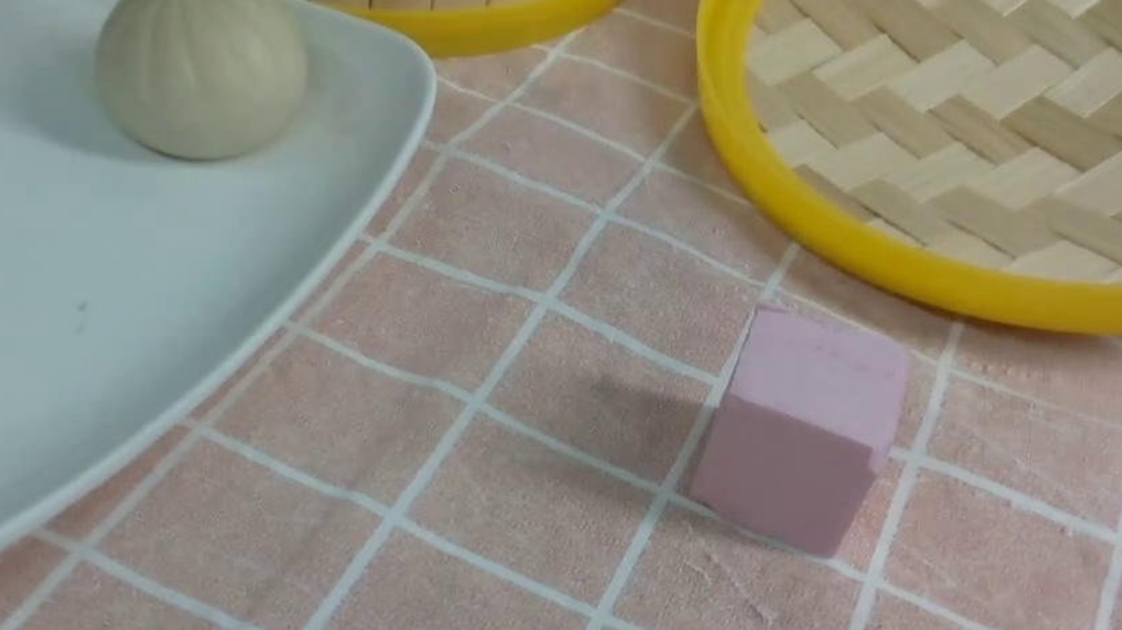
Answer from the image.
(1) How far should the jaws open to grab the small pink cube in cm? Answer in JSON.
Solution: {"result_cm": 3.4}
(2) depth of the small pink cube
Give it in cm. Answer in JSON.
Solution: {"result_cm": 24.7}
